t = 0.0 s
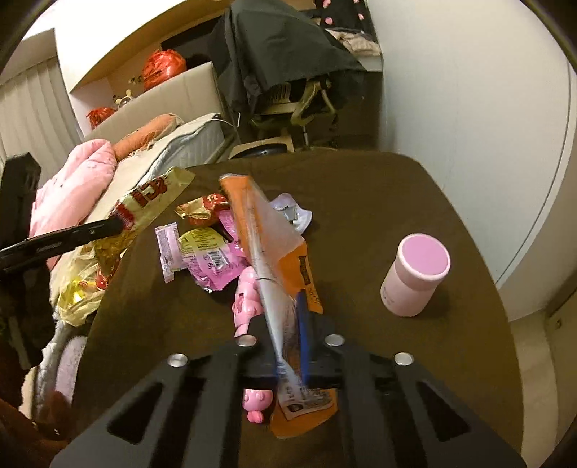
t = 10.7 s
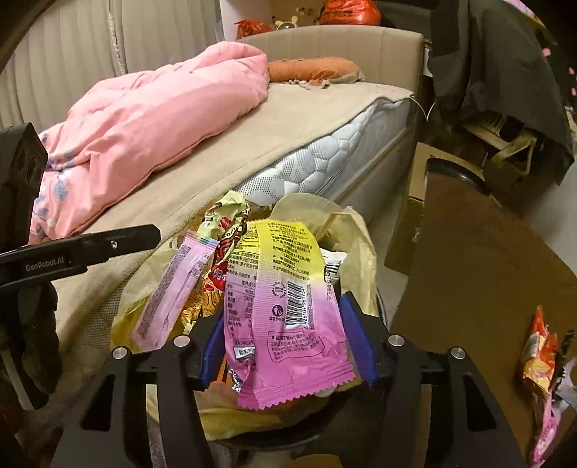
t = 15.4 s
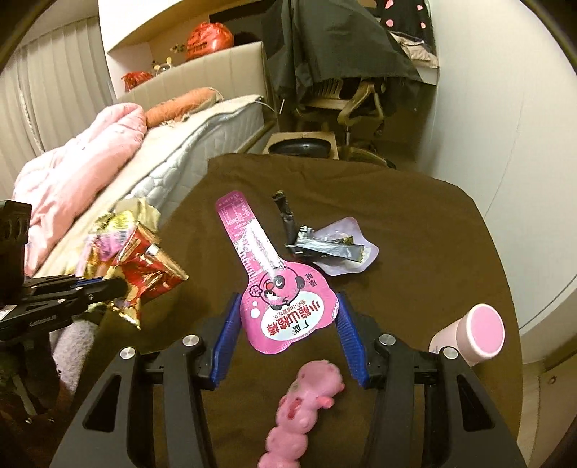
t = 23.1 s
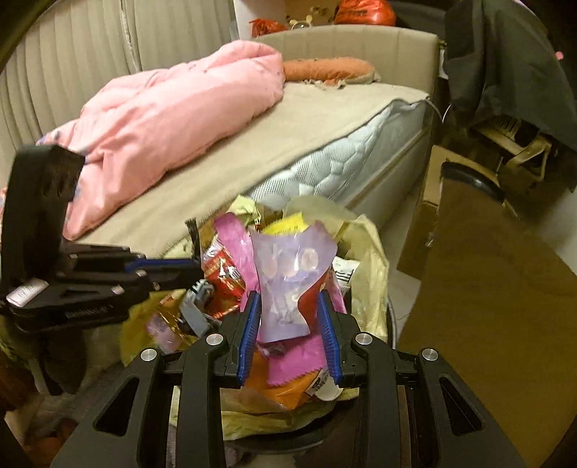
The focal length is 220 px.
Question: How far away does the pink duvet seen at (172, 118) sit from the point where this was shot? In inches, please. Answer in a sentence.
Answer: The distance between the camera and the pink duvet seen at (172, 118) comes out to 10.9 inches.

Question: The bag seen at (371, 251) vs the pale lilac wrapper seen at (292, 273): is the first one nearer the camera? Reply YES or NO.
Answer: NO

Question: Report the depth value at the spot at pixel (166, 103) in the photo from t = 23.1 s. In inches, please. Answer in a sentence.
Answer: The camera depth at the spot at pixel (166, 103) in the photo from t = 23.1 s is 10.6 inches.

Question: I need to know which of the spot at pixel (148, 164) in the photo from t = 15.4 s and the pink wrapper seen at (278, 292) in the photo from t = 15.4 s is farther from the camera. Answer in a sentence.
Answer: As for the spot at pixel (148, 164) in the photo from t = 15.4 s and the pink wrapper seen at (278, 292) in the photo from t = 15.4 s, the farther away is the spot at pixel (148, 164) in the photo from t = 15.4 s.

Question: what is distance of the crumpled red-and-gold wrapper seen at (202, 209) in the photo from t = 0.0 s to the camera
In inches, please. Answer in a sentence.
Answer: Looking through the camera, the crumpled red-and-gold wrapper seen at (202, 209) in the photo from t = 0.0 s is about 11.3 inches away.

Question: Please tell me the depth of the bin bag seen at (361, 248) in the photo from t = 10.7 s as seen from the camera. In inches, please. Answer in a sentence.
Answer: Looking through the camera, the bin bag seen at (361, 248) in the photo from t = 10.7 s is about 6.6 inches away.

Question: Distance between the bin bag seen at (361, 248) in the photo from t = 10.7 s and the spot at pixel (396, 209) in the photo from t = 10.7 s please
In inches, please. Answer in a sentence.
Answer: From the bin bag seen at (361, 248) in the photo from t = 10.7 s to the spot at pixel (396, 209) in the photo from t = 10.7 s it is 35.7 inches.

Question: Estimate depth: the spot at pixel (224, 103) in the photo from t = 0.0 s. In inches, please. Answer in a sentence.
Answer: The camera depth at the spot at pixel (224, 103) in the photo from t = 0.0 s is 42.8 inches.

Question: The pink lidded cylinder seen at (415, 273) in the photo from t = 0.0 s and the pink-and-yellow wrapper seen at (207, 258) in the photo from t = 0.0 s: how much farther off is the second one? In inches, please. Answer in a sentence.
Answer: How much farther the pink-and-yellow wrapper seen at (207, 258) in the photo from t = 0.0 s is than the pink lidded cylinder seen at (415, 273) in the photo from t = 0.0 s from the camera: 3.9 inches.

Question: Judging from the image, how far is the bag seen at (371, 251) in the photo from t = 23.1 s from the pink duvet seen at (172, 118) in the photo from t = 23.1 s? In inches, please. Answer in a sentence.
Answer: As the crow flies, the bag seen at (371, 251) in the photo from t = 23.1 s to the pink duvet seen at (172, 118) in the photo from t = 23.1 s is 13.2 inches.

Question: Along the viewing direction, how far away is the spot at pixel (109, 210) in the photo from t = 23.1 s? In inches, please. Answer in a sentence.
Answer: The spot at pixel (109, 210) in the photo from t = 23.1 s is at a depth of 10.2 inches.

